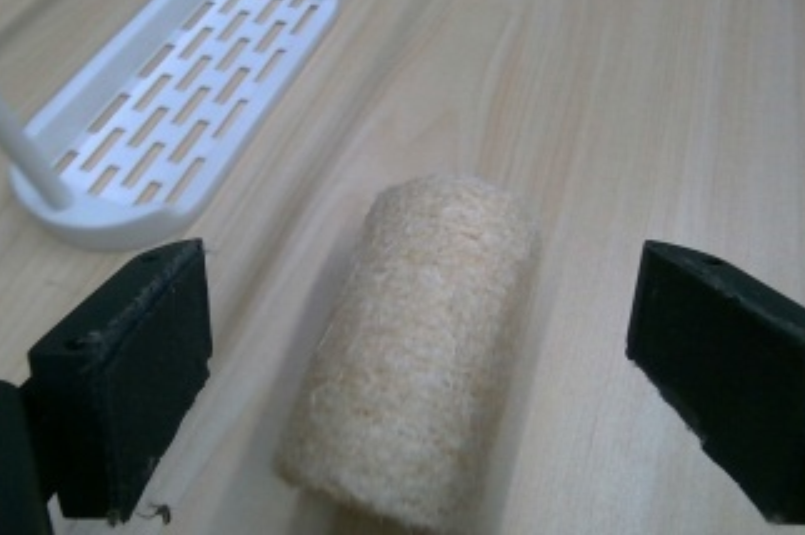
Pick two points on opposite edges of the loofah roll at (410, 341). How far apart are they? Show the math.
Physical span ≈ 4.3 cm
Opposite edges: (334, 314), (508, 376)
Span in pixels = √((508 - 334)² + (376 - 314)²) = 185 px
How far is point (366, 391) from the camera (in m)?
0.11
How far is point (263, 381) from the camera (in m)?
0.16
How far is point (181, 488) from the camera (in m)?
0.14
